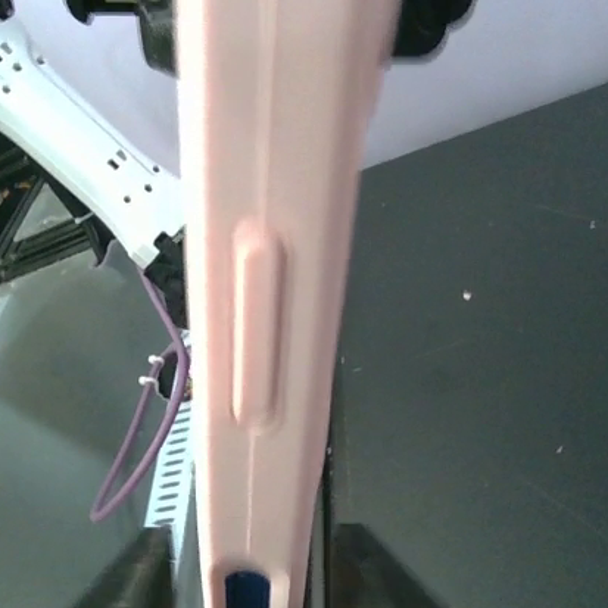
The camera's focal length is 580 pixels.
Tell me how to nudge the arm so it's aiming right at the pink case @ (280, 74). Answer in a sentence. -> Shift it 1 millimetre to the right and 72 millimetres up.
